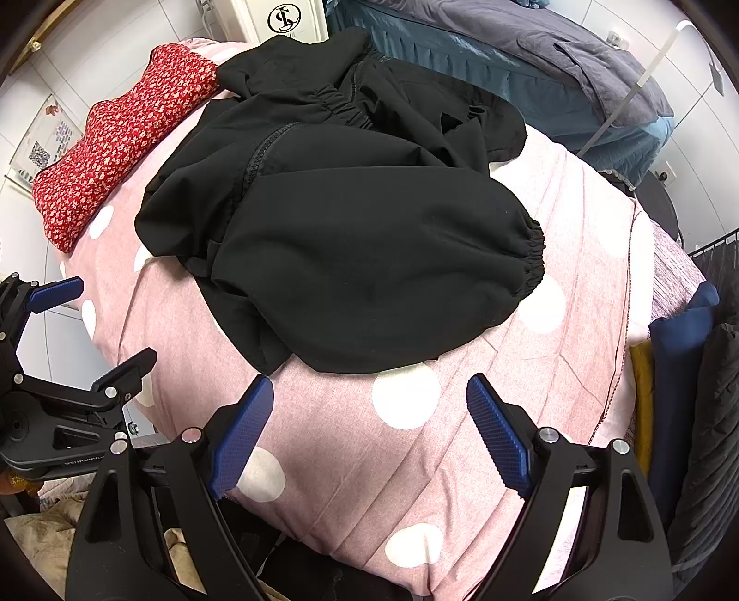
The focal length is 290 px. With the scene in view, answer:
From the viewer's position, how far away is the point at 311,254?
0.192 m

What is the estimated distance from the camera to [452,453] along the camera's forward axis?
0.257 metres

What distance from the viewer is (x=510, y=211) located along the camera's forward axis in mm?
195

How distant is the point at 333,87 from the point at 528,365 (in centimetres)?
43.1

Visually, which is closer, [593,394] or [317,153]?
[317,153]

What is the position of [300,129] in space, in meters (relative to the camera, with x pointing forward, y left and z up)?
(0.199, 0.055, 0.139)

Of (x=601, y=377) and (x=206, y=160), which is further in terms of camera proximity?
(x=601, y=377)

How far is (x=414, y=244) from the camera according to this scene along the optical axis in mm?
192

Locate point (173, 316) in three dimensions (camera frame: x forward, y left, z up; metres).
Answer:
(0.303, 0.250, -0.022)

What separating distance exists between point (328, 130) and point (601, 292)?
38.5cm

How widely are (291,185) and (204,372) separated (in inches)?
9.39

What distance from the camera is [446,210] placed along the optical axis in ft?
0.616

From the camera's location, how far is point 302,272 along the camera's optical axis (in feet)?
0.645

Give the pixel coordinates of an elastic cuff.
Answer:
[531, 259]

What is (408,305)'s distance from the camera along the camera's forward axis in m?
0.217

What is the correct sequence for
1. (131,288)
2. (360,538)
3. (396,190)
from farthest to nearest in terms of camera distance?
(131,288) → (360,538) → (396,190)

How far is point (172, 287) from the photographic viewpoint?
31.3 centimetres

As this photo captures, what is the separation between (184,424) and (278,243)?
265 millimetres
